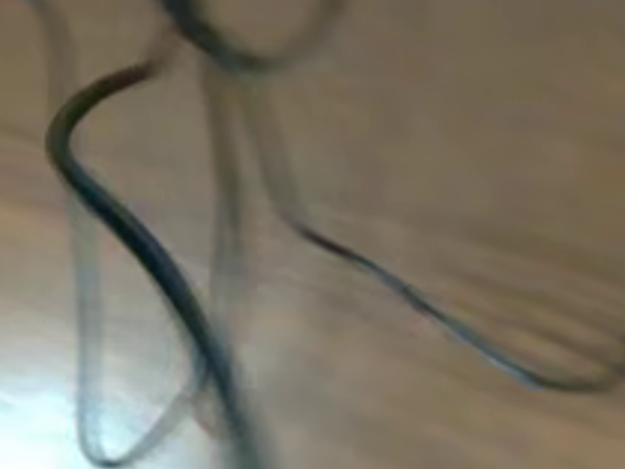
**Question:** closest to cam between the surface at x=195, y=294 and the surface at x=509, y=144?
**Answer:** the surface at x=509, y=144

**Question:** Which object lies further away from the lens, the surface at x=255, y=461 or the surface at x=569, y=115?
**Answer:** the surface at x=255, y=461

**Question:** Is the separation between the surface at x=441, y=306 and the camera under 30 centimeters?
**Answer:** no

**Question:** Depth order question: does the surface at x=1, y=374 come after the surface at x=288, y=115 going away from the camera?
**Answer:** yes

**Question:** In three-dimensional space, how far apart are the surface at x=255, y=461 and the surface at x=195, y=294? Measure in centimetres.
**Answer:** 7.9 centimeters

**Question:** Please compute the straight-line distance between the surface at x=569, y=115 and the surface at x=288, y=115. Measure in centimetres.
**Answer:** 11.7 centimeters

